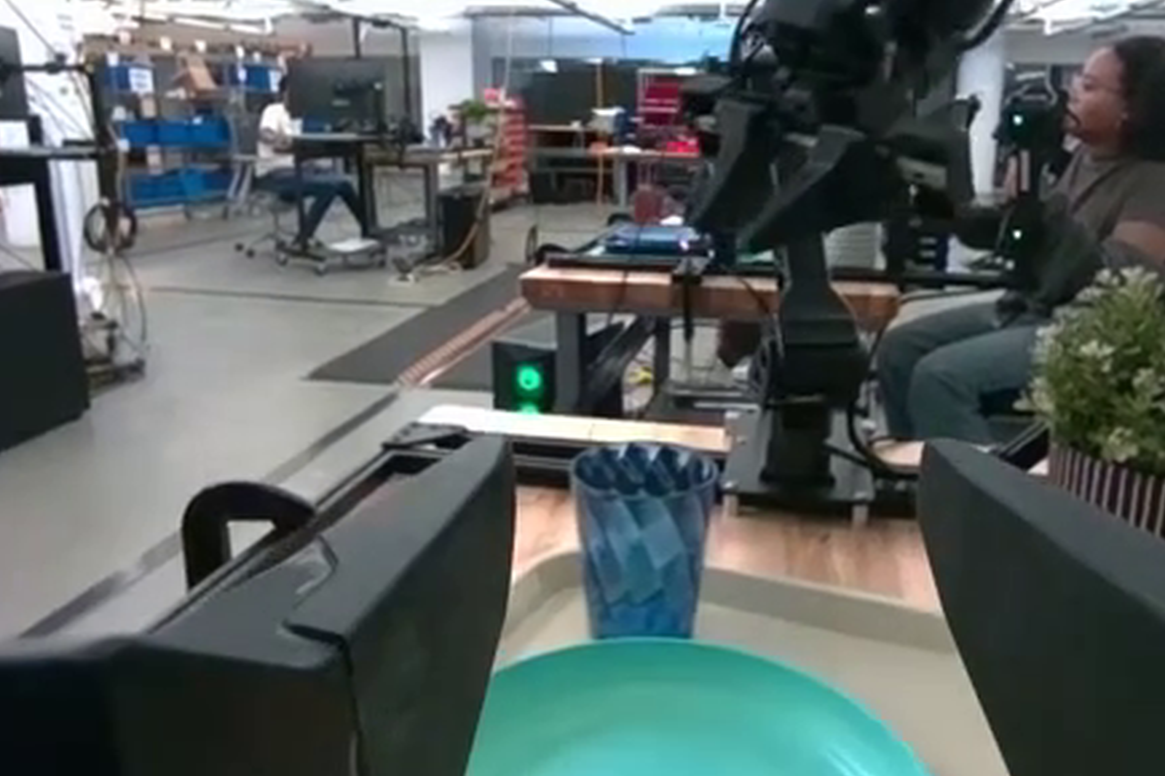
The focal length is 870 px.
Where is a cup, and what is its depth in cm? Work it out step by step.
Position in the image: (641, 482)
Opposite edges: (579, 541), (705, 541)
Size in the image = 705 − 579 = 126 px
True size ≈ 7.8 cm
Depth = focal length × true size ÷ size in the image = 870 × 7.8 ÷ 126 = 53.9 cm
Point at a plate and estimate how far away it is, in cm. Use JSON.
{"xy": [636, 721], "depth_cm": 43.5}
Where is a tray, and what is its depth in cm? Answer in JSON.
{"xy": [866, 643], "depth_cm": 56.2}
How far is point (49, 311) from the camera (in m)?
3.07
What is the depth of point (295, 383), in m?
3.59
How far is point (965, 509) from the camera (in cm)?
9.6
